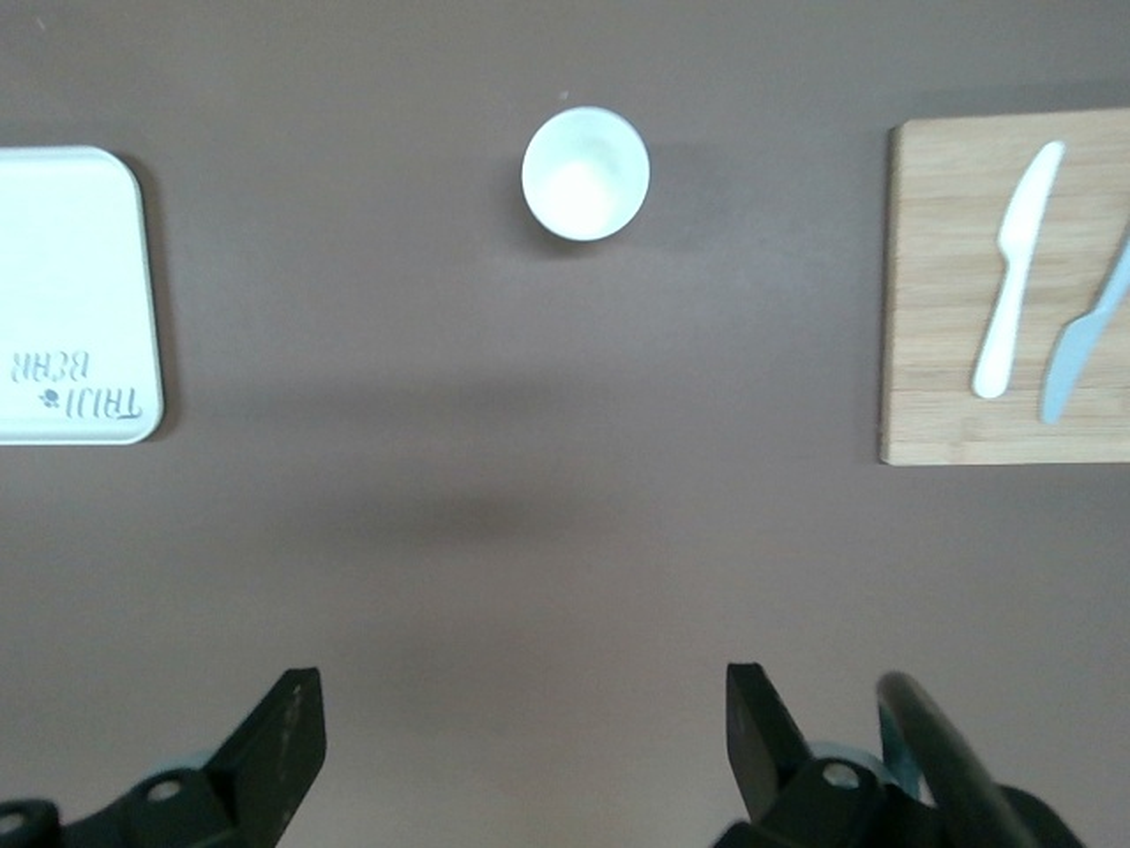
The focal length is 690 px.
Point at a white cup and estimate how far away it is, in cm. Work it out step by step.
Position in the image: (587, 168)
Endpoints: (523, 174), (648, 174)
Apparent size = 648 − 523 = 125 px
Physical size ≈ 7.9 cm
Depth = focal length × physical size ÷ apparent size = 690 × 7.9 ÷ 125 = 43.6 cm
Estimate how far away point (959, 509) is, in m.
0.509
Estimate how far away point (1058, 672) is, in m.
0.524
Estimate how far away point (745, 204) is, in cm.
48.4
